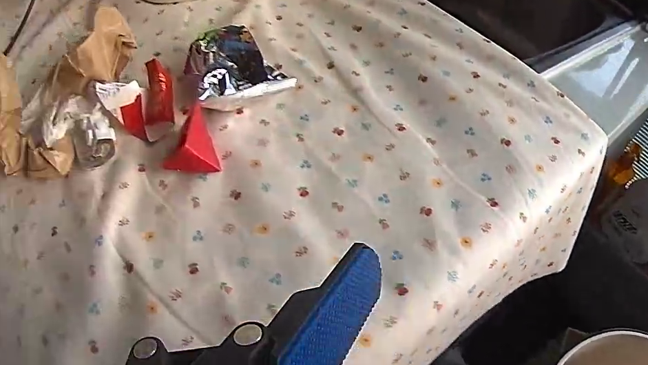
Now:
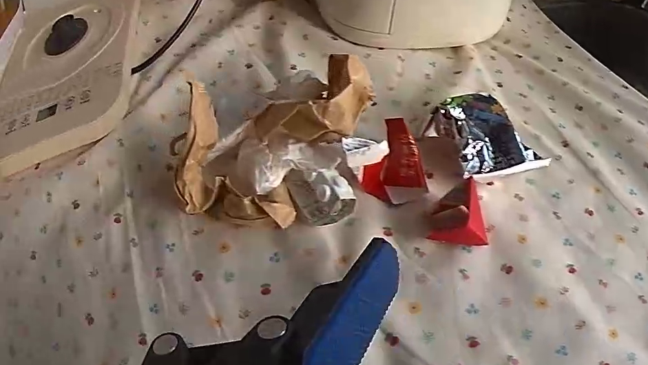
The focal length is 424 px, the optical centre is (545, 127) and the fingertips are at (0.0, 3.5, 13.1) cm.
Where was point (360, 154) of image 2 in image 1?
[111, 95]
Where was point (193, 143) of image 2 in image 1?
[0, 109]
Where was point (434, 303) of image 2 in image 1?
[166, 231]
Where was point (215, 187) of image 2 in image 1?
[23, 147]
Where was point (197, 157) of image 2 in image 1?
[6, 122]
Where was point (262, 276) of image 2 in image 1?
[53, 221]
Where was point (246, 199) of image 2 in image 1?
[36, 152]
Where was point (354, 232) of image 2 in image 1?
[115, 171]
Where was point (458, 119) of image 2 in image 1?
[207, 52]
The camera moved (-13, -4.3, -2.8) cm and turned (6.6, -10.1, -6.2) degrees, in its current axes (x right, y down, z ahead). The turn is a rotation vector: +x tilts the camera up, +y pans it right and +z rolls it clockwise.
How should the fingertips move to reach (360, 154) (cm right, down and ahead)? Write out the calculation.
Same point in image 1: (111, 95)
Lens distortion: too large to triangulate
Depth ~ 23.7 cm
Right of the camera ~ -11.1 cm
Down from the camera ~ 1.6 cm
Offset = (right, down, depth) - fingertips = (-11.1, 1.6, 23.7) - (0.0, 3.5, 13.1) = (-11.1, -1.9, 10.6) cm
Between the fingers? no
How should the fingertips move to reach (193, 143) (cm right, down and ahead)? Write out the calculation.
Same point in image 1: (0, 109)
Lens distortion: too large to triangulate
Depth ~ 16.9 cm
Right of the camera ~ -19.0 cm
Down from the camera ~ 0.9 cm
Offset = (right, down, depth) - fingertips = (-19.0, 0.9, 16.9) - (0.0, 3.5, 13.1) = (-19.0, -2.6, 3.8) cm
Between the fingers? no
